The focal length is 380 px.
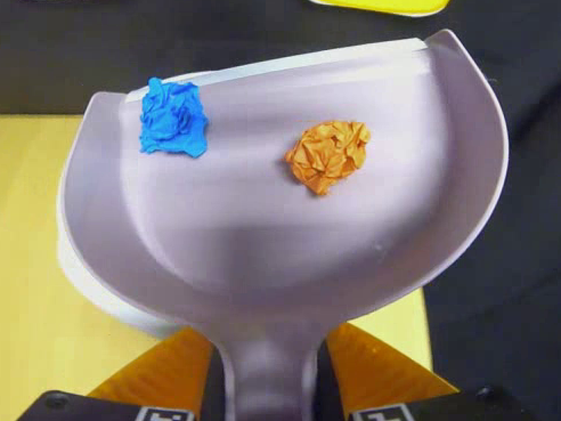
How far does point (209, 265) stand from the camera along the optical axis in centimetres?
16.5

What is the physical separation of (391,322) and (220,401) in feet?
1.209

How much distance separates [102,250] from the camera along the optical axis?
149 mm

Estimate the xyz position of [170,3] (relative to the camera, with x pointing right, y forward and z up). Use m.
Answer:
(-0.111, 0.298, 0.231)

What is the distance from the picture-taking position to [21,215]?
18.13 inches

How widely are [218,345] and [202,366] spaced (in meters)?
0.013

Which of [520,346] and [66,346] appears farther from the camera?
[520,346]

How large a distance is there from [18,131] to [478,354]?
1.093 metres

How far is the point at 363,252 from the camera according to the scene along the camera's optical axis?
0.154 m

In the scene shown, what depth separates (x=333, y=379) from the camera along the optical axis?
0.100 metres

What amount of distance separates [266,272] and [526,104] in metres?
0.532

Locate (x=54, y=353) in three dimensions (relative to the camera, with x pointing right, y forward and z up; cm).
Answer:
(-27.7, 36.4, -21.7)

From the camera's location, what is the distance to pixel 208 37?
35.4cm

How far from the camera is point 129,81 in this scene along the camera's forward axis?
0.437 m

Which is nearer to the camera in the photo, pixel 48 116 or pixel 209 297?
pixel 209 297

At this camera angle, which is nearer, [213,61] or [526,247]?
[213,61]

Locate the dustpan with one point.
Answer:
(278, 218)

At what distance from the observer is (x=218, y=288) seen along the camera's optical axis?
0.159 m
